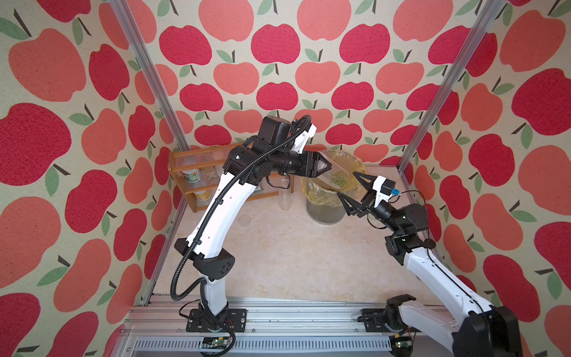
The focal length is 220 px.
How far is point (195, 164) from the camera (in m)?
0.834
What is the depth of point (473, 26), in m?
0.761
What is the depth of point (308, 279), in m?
0.846
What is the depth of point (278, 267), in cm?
87.9
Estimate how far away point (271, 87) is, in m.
0.937
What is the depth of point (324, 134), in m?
1.131
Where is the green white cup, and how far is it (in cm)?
(194, 175), 92.9 cm
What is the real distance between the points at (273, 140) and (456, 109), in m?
0.831
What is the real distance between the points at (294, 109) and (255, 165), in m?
0.674
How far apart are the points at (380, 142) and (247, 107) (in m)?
0.707
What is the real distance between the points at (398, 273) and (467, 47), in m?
0.875
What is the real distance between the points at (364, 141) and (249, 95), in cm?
63.4
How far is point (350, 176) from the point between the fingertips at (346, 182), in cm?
2.4
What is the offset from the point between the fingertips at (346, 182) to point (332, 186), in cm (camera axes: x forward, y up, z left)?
0.5, -1.2, 4.1
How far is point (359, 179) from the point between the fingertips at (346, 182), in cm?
5.6
